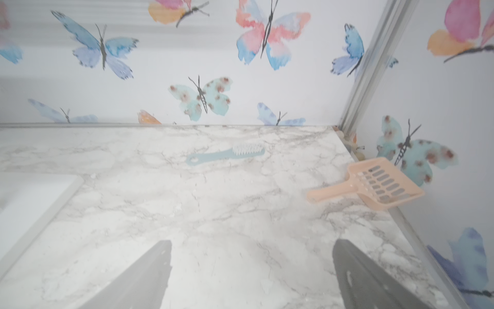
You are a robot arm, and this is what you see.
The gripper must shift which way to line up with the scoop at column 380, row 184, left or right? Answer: right
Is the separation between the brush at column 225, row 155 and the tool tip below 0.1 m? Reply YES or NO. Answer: NO
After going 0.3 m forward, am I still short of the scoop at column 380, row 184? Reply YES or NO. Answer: NO
